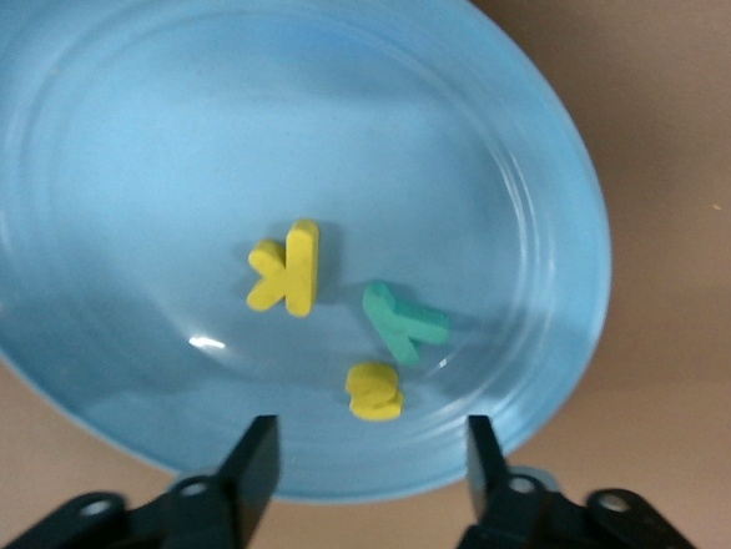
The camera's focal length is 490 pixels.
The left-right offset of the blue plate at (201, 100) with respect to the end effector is 4.5 cm left.
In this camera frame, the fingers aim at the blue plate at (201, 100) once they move up.
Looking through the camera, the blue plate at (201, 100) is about 13.1 cm away.
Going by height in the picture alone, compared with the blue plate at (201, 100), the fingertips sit lower.
